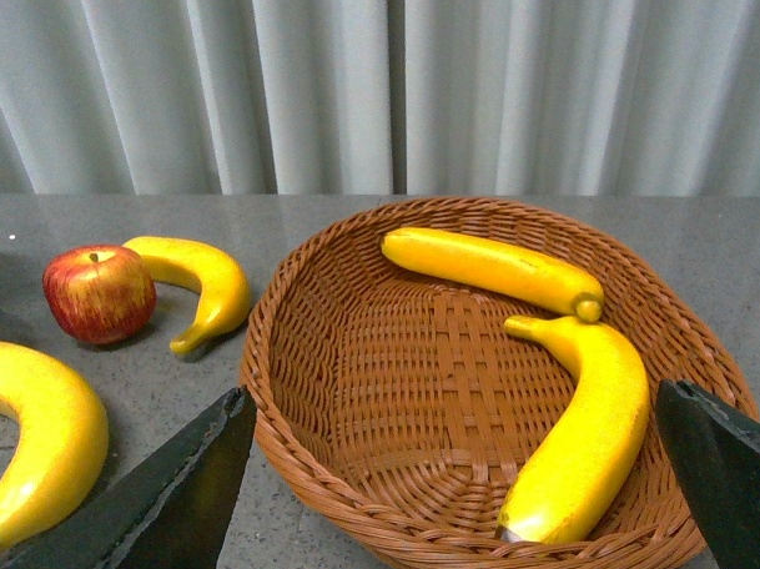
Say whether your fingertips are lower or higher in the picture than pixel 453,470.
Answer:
higher
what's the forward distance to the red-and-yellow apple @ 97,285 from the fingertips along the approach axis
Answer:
about 21.9 cm
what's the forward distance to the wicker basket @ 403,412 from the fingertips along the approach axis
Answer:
about 14.3 cm
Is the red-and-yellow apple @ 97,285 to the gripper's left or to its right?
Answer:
left
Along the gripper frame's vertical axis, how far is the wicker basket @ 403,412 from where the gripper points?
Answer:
14.5 cm down
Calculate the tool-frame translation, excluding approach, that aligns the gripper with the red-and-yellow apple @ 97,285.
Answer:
21.8 cm to the left, 10.2 cm down
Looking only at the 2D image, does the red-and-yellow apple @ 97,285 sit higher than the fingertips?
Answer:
yes
